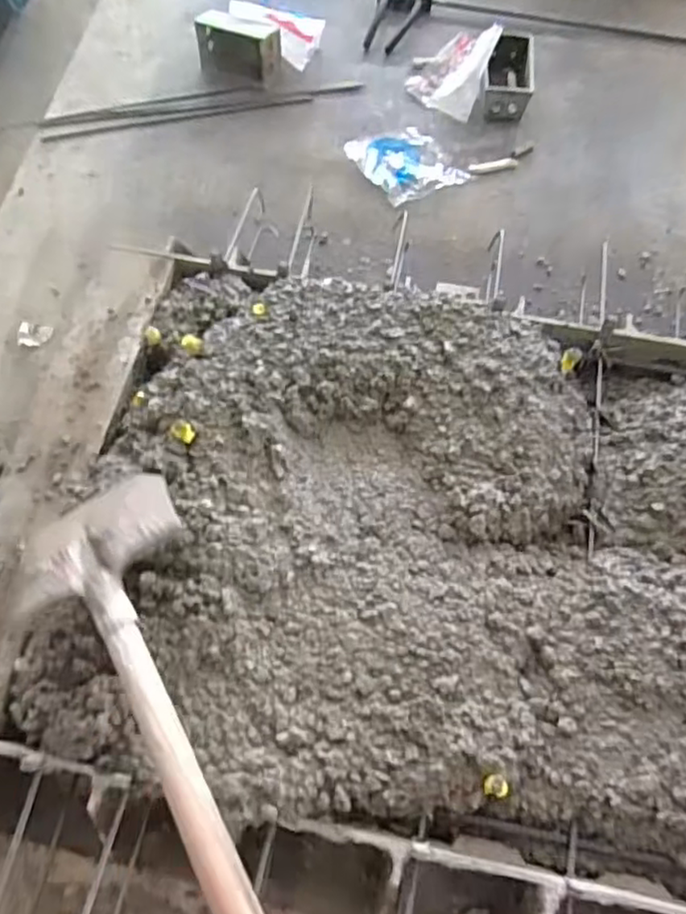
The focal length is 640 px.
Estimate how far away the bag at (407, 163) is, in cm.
155.1
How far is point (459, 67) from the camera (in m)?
1.589
